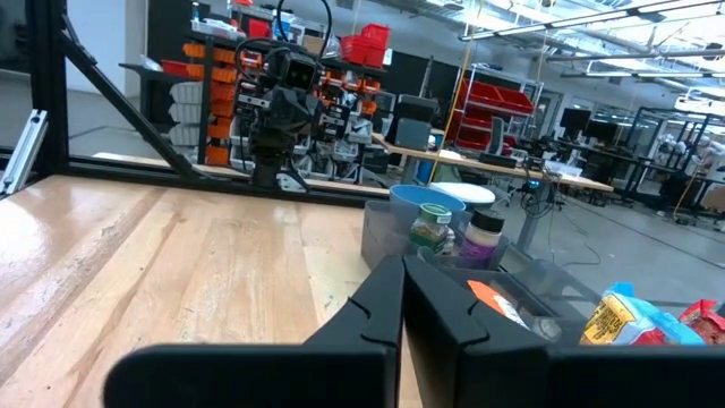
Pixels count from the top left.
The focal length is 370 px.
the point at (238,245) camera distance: 18 inches
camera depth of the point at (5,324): 11 inches
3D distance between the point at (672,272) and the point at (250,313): 166 inches
